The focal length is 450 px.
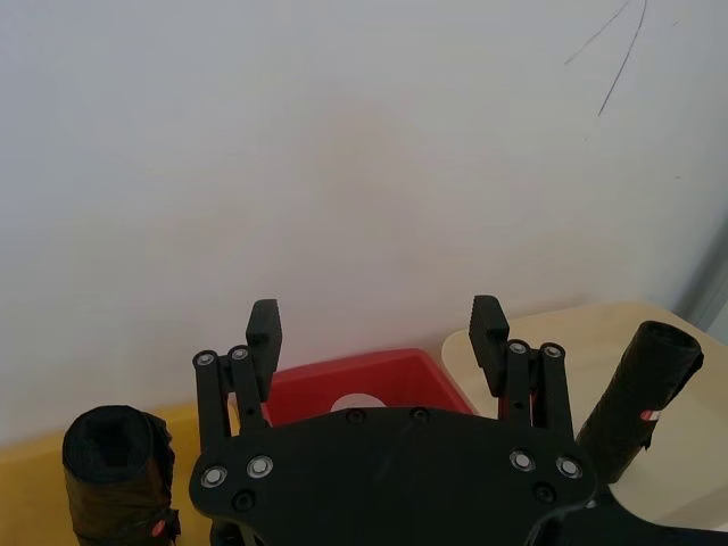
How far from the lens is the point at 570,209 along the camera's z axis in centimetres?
52.2

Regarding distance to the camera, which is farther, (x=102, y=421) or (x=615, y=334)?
(x=615, y=334)

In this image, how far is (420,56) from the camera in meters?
0.324

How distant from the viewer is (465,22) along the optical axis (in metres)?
0.329

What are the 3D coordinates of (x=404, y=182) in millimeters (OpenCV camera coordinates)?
(34, -77, 372)

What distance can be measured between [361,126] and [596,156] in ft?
1.038

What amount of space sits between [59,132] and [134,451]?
0.558 ft

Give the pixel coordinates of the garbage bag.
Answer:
(115, 471)

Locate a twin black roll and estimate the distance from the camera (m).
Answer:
(637, 398), 0.382 m

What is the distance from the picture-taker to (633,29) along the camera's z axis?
423mm

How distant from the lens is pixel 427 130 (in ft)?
1.180

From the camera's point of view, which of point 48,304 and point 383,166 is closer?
point 48,304

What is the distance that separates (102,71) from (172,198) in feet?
0.254

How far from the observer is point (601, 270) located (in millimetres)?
623

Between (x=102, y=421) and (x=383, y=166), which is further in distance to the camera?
(x=383, y=166)

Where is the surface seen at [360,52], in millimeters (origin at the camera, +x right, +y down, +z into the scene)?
(-2, -149, 299)

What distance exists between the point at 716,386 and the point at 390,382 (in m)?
0.440

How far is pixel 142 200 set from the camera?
0.271 metres

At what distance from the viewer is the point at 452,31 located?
32.7cm
